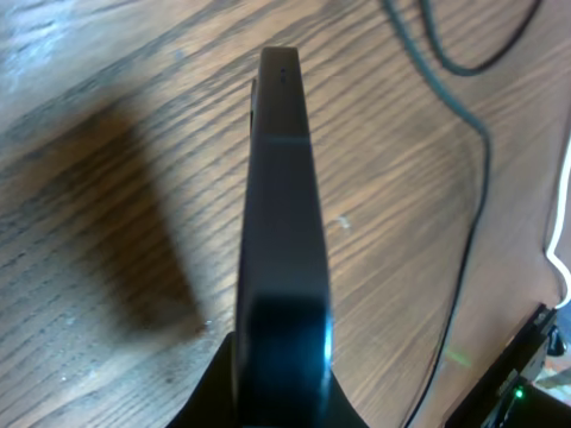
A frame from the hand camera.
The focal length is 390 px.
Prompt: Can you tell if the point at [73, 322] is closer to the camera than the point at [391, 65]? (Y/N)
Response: Y

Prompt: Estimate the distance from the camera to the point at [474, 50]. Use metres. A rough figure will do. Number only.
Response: 0.27

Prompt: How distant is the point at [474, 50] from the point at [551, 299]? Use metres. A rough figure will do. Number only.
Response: 0.48

